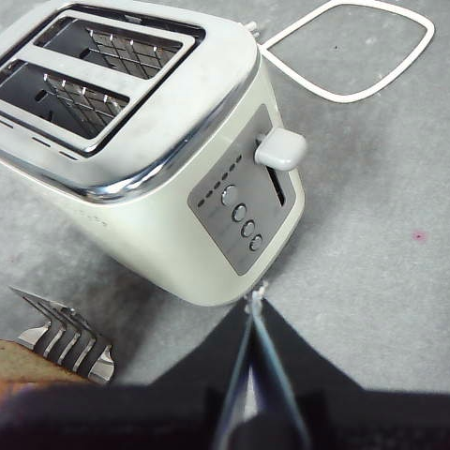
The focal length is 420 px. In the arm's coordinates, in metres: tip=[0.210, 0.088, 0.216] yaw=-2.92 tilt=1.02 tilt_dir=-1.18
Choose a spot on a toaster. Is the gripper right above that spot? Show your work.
Toaster: pixel (142, 123)
Going straight down, the gripper lands at: (334, 428)
Offset right in the image ≈ -0.075 m
Offset up in the image ≈ 0.130 m
Image right, in the arm's axes = (cos(yaw), sin(yaw)) = (cos(-2.92), sin(-2.92)) = (-0.976, -0.220)
Image up, in the arm's axes = (-sin(yaw), cos(yaw)) = (0.220, -0.976)
Move = offset right × image right + offset up × image up = -0.075 × (-0.976, -0.220) + 0.130 × (0.220, -0.976) = (0.102, -0.110) m
New position = tip + move = (0.210, 0.088) + (0.102, -0.110) = (0.312, -0.022) m
Length of the move = √(0.102² + (-0.110)²) = 0.150 m
Lined up (within 0.02 m)? 0.150 ≥ 0.02, so no
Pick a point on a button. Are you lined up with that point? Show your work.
Button: pixel (281, 149)
Going straight down, the gripper lands at: (334, 428)
Offset right in the image ≈ -0.004 m
Offset up in the image ≈ 0.133 m
Image right, in the arm's axes = (cos(yaw), sin(yaw)) = (cos(-2.92), sin(-2.92)) = (-0.976, -0.220)
Image up, in the arm's axes = (-sin(yaw), cos(yaw)) = (0.220, -0.976)
Move = offset right × image right + offset up × image up = -0.004 × (-0.976, -0.220) + 0.133 × (0.220, -0.976) = (0.033, -0.129) m
New position = tip + move = (0.210, 0.088) + (0.033, -0.129) = (0.243, -0.041) m
Length of the move = √(0.033² + (-0.129)²) = 0.133 m
Lined up (within 0.02 m)? 0.133 ≥ 0.02, so no
